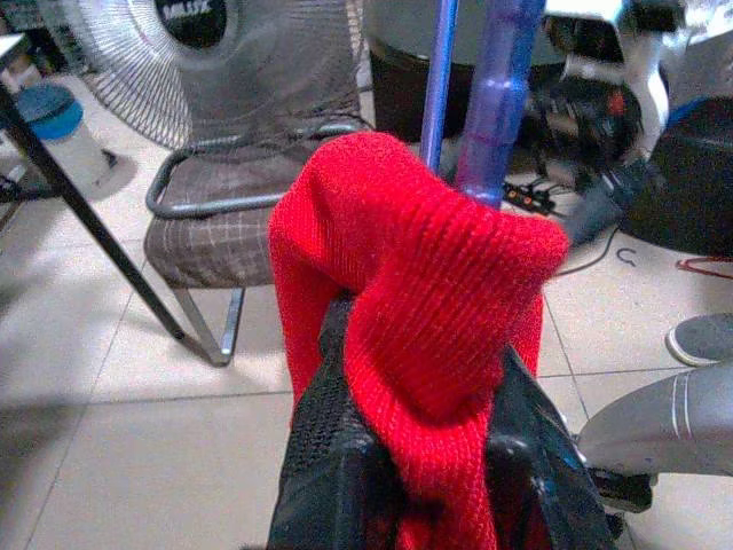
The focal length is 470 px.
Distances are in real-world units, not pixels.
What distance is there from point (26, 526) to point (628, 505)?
3.385ft

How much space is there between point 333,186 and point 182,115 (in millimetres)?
773

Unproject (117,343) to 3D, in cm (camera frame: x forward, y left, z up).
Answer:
(115.0, 62.7, -17.0)

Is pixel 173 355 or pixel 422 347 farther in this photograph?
pixel 173 355

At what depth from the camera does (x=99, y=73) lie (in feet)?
2.264

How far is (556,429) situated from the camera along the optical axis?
62 mm

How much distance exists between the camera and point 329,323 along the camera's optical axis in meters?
0.087

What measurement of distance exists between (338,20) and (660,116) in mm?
615

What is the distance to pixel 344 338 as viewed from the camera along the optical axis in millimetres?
73

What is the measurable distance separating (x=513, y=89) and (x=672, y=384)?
48.7 centimetres

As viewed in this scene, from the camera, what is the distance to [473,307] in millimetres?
54

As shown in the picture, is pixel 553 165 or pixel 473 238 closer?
pixel 473 238

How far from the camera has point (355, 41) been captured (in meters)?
0.736

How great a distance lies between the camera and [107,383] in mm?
1073

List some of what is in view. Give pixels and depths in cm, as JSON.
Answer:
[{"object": "red knit", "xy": [424, 276], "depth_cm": 5.5}]

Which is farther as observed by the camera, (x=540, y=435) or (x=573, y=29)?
(x=573, y=29)

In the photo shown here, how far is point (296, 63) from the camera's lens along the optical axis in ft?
2.399

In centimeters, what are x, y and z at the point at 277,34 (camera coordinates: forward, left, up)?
(70.1, 13.8, 36.6)
